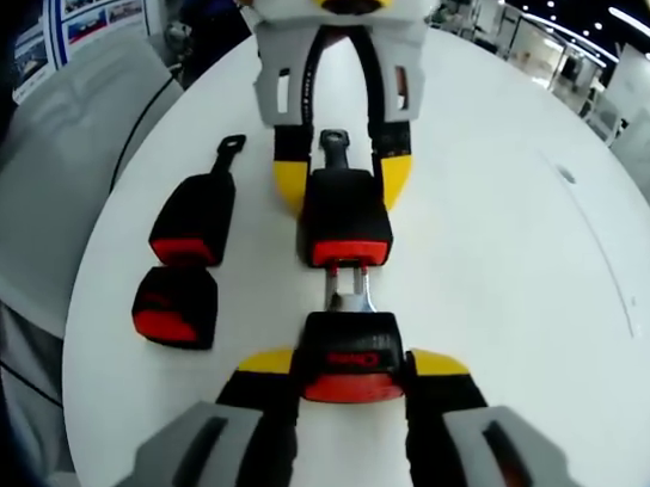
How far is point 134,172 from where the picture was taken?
Approximately 22.4 cm
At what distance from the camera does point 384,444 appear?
Approximately 10.2 cm
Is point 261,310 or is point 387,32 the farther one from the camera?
Point 261,310
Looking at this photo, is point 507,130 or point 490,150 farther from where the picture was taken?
Point 507,130
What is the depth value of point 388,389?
Approximately 9.8 cm
